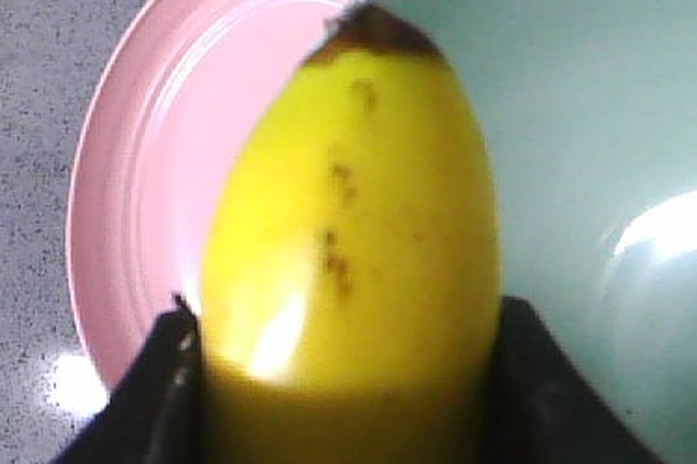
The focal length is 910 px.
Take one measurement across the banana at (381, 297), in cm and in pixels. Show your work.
True size: about 3.2 cm
Endpoints: (200, 297), (500, 297)
Apparent size = 500 - 200 = 300 px
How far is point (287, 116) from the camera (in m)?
0.098
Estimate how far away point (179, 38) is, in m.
0.404
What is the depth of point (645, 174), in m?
0.235
